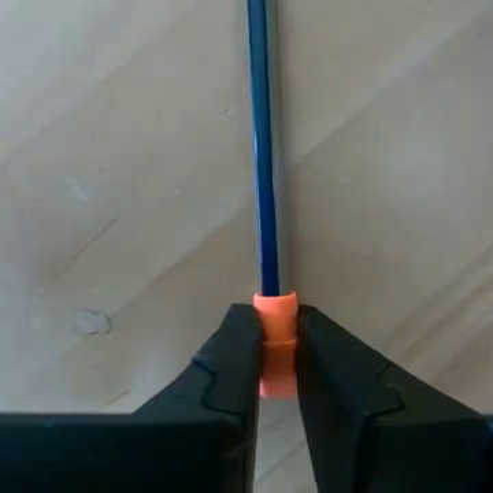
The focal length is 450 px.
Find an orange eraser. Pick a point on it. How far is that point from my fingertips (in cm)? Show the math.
Where the fingertips would meet: pixel (285, 328), depth ≈ 11.0 cm
Orange eraser: pixel (275, 307), depth ≈ 9.8 cm
Ahead = object depth - fingertip depth = 9.8 - 11.0 = -1.2 cm
Right of the fingertips ≈ -0.3 cm
Down from the fingertips ≈ -0.7 cm
Distance = √(ahead² + right² + down²) = √((-1.2)² + (-0.3)² + (-0.7)²) = 1.4 cm
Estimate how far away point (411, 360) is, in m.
0.106
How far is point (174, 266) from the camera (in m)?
0.101
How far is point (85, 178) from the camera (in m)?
0.098
